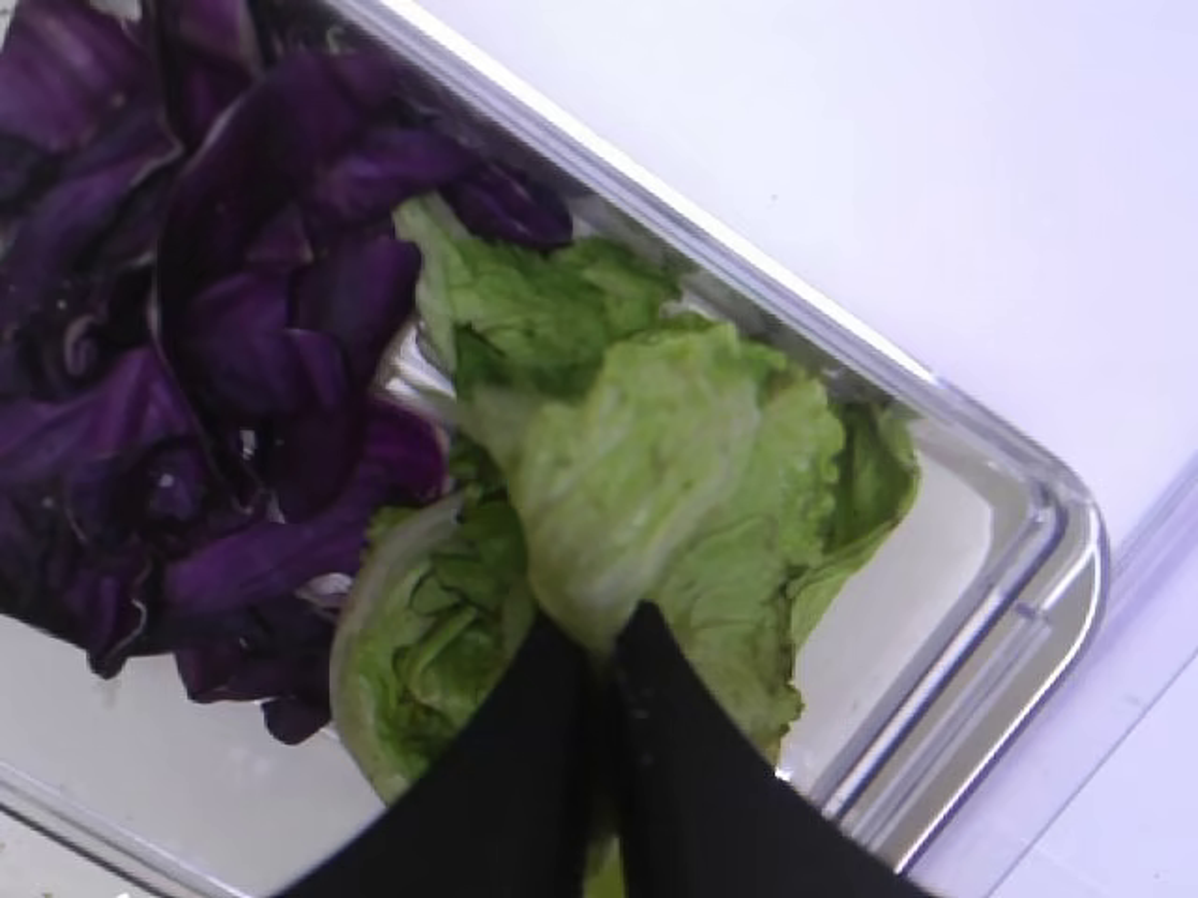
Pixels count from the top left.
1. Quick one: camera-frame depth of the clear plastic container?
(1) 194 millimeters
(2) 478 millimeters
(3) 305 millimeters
1
